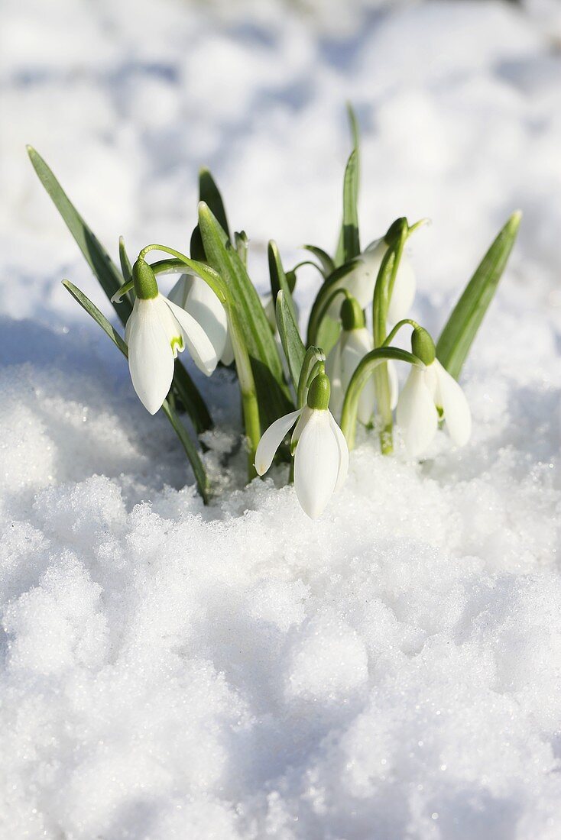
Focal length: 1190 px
Please report the distance between the lens and the narrow green leaf at column 249, row 319. Tell me briefly.

23.8 cm, roughly.

What is the real-world size of the green leaf at column 114, row 282 at its longest? Tell me briefly.

Estimated 7.0 cm.

Judging by the image, how wide do you think the green leaf at column 114, row 282 is? Tell me briefly.

Roughly 0.7 cm.

Camera distance of the flower stalk at column 382, row 329? Tell me briefly.

Estimated at 24.5 cm.

